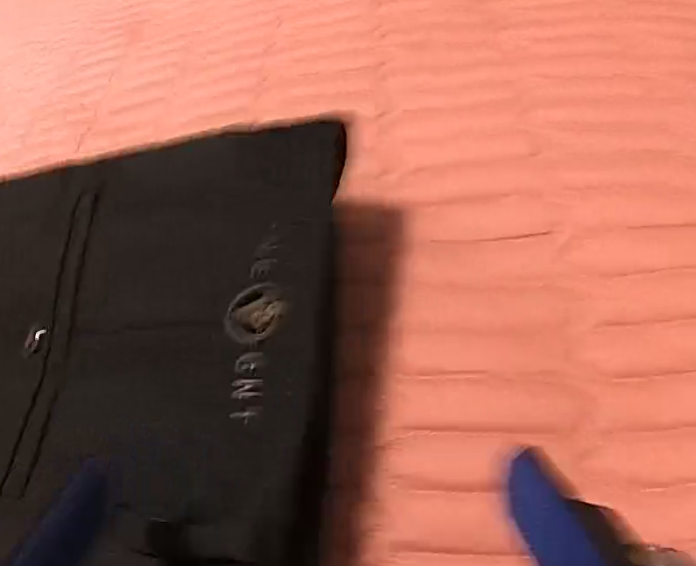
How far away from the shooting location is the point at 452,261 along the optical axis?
222 millimetres

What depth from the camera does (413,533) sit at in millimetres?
170

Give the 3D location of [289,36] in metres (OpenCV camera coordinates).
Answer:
(-0.038, -0.170, 0.343)

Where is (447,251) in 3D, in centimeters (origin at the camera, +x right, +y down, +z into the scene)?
(4.2, -1.3, 22.5)

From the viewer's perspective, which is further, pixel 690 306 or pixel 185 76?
pixel 185 76

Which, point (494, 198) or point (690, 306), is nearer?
point (690, 306)

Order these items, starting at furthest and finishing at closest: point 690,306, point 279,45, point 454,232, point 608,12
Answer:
point 279,45
point 608,12
point 454,232
point 690,306

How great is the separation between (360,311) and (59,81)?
384 millimetres

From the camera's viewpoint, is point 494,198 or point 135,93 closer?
point 494,198

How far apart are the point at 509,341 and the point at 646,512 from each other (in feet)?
0.275

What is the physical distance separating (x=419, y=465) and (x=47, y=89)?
448mm

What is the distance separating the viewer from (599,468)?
165 millimetres

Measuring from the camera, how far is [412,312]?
21.4 cm

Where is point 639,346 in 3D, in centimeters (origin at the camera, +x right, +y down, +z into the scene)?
(11.2, 2.3, 18.4)

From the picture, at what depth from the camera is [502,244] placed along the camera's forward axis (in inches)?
8.70

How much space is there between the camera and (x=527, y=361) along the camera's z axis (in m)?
0.193

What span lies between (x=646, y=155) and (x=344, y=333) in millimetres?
168

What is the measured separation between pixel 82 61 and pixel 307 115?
0.903 ft

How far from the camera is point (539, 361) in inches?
7.52

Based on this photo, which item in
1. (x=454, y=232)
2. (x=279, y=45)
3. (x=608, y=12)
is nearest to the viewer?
(x=454, y=232)

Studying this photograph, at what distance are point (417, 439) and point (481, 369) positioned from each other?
3.6 centimetres

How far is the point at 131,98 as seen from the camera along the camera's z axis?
0.355 meters

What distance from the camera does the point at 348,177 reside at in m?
0.260
